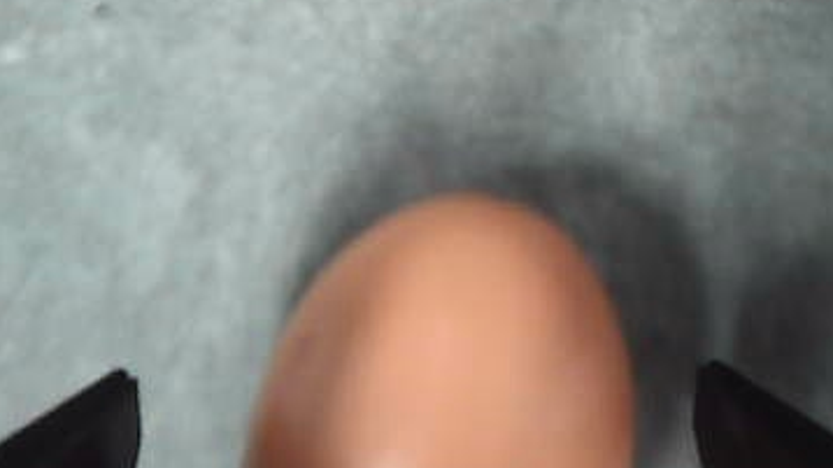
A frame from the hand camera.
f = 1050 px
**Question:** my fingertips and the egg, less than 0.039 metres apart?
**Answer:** Yes.

